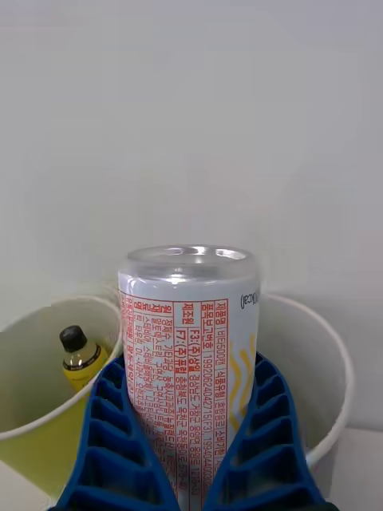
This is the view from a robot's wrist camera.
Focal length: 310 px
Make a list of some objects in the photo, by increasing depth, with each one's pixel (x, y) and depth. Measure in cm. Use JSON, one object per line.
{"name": "white bucket", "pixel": [316, 364], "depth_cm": 31.7}
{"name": "yellow bottle", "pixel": [83, 358], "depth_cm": 36.1}
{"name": "yellow bucket", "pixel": [95, 312], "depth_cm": 41.6}

